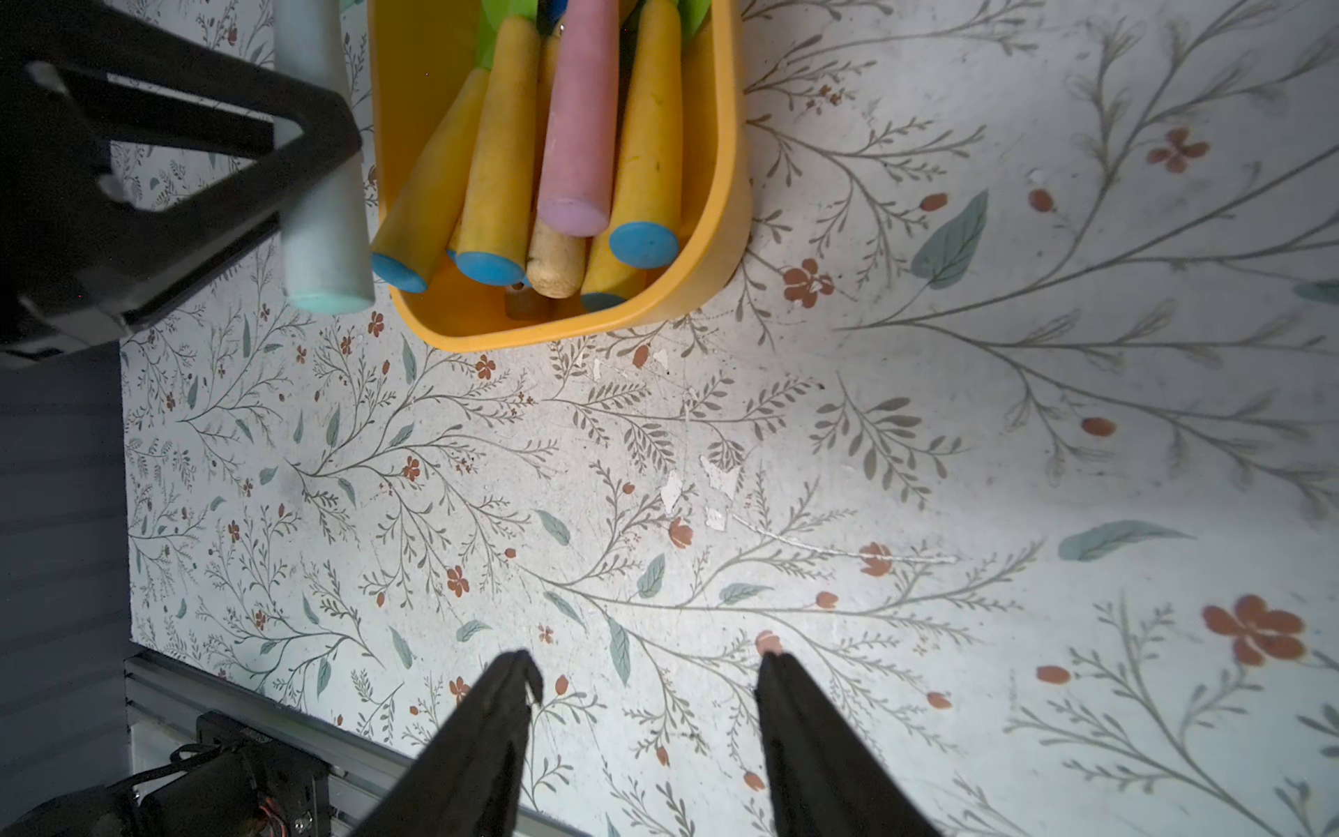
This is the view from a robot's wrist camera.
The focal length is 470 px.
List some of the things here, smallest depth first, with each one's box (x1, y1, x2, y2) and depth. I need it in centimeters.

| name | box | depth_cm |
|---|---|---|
| pink chalk stick | [537, 0, 619, 237] | 16.2 |
| yellow handle with blue end | [582, 0, 710, 311] | 16.5 |
| yellow handle with blue end | [455, 0, 540, 287] | 17.8 |
| yellow handle with blue end | [372, 67, 489, 292] | 19.5 |

